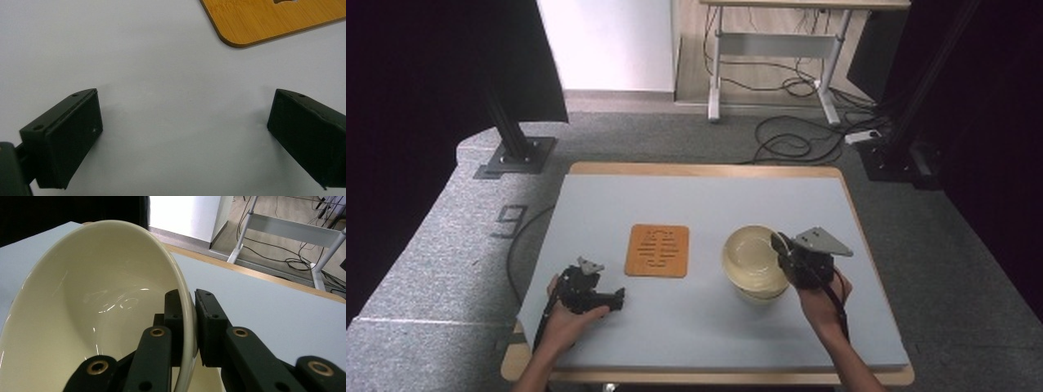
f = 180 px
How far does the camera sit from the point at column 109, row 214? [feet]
5.1
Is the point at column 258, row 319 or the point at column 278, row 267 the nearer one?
point at column 258, row 319
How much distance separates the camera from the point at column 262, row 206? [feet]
10.9
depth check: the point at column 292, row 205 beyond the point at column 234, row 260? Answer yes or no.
yes
